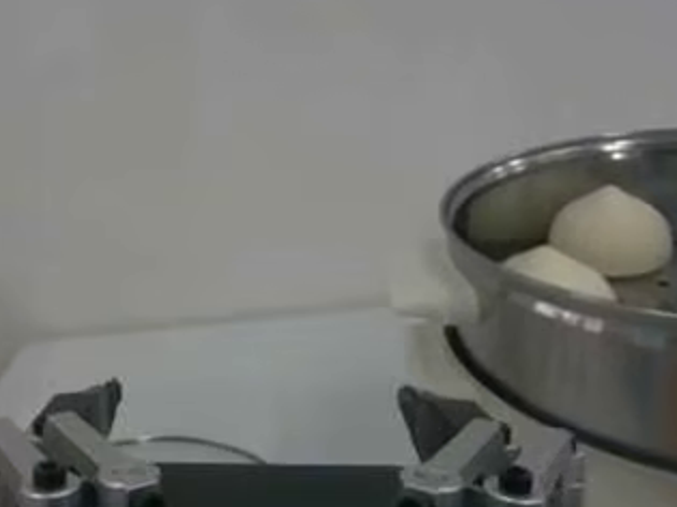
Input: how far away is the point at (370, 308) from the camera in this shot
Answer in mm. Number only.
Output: 789
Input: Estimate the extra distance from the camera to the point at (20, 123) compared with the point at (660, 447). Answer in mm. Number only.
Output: 388
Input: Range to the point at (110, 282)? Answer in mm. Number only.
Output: 778
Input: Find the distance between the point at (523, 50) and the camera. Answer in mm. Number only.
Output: 720
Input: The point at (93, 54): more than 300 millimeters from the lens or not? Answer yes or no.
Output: Yes
